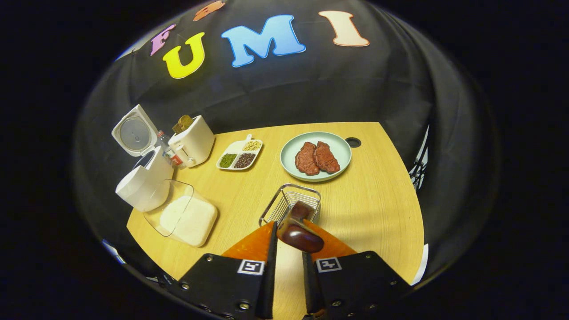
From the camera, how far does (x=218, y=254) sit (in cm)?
23.3

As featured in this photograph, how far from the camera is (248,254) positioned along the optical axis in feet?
0.261

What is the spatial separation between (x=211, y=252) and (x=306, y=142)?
428 millimetres

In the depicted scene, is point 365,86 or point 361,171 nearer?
point 361,171

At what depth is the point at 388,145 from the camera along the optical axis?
14.03 inches

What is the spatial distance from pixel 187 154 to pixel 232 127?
314 mm

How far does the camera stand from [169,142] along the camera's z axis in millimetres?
404

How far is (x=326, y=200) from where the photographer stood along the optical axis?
29.1cm

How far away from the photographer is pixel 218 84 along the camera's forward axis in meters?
0.530

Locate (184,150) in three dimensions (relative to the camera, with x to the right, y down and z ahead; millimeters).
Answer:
(-373, -55, 428)

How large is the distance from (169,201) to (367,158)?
0.617m

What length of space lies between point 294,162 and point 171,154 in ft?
1.651

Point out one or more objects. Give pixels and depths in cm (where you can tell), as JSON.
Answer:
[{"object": "wooden spoon", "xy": [302, 230]}, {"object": "rice container", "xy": [186, 216], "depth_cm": 22.0}, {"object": "open rice cooker", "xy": [142, 178]}, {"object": "wooden table", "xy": [378, 209], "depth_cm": 23.8}]

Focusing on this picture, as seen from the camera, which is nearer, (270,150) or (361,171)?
(361,171)

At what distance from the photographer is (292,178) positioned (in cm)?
35.9

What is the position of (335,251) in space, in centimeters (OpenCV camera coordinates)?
(3.7, 7.3, 8.0)

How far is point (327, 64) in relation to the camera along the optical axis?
428mm

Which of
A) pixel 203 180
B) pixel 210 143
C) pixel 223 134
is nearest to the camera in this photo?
pixel 203 180
